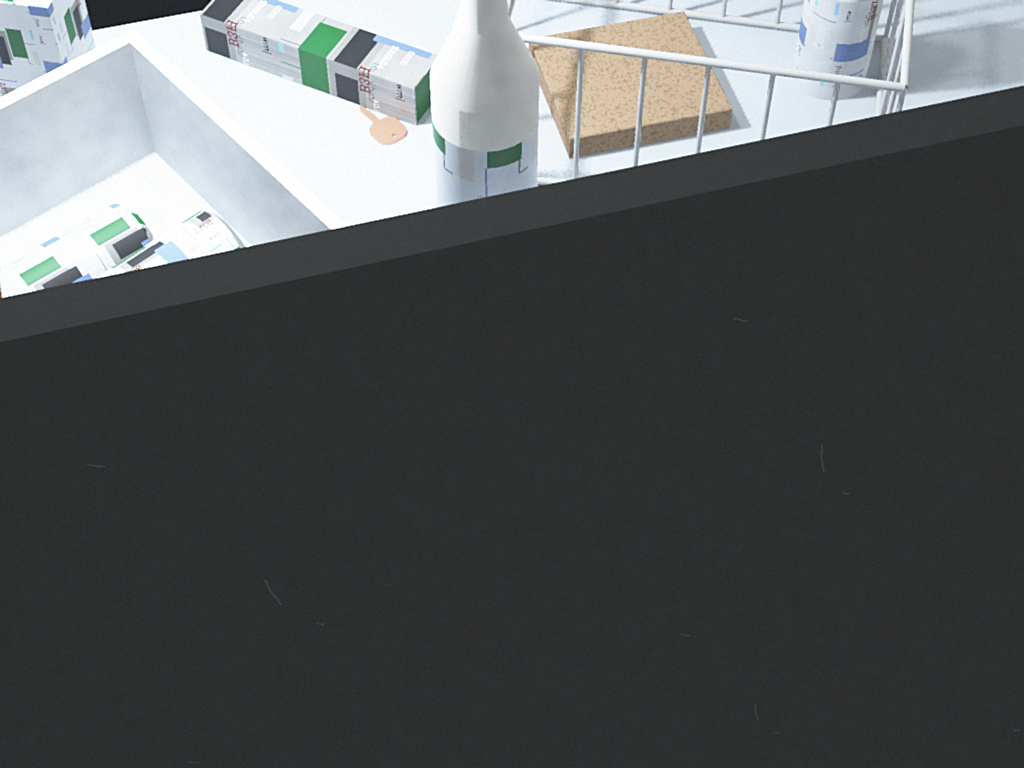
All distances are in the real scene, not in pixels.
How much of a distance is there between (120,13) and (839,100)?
795 mm

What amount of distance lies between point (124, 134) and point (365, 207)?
0.655 feet

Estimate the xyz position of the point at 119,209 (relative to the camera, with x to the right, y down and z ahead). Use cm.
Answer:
(-29.0, -12.9, 126.8)

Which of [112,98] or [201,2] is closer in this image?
[112,98]

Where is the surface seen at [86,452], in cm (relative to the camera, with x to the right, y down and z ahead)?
(-16.0, 2.6, 64.6)

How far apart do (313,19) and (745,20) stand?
0.374 metres

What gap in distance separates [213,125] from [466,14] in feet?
0.771

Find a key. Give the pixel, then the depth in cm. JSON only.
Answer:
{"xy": [385, 128], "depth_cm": 141.6}

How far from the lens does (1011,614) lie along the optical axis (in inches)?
39.69

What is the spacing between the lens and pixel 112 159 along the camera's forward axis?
53.97 inches

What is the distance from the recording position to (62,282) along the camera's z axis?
123.2 centimetres

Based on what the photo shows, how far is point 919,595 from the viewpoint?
95.2 cm

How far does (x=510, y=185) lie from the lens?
4.025ft

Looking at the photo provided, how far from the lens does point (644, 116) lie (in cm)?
139.8

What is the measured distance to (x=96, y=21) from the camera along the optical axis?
1.809m

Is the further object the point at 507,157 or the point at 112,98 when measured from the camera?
the point at 112,98

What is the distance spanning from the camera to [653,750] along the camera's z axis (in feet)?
3.327

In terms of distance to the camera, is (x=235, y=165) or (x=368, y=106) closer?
(x=235, y=165)
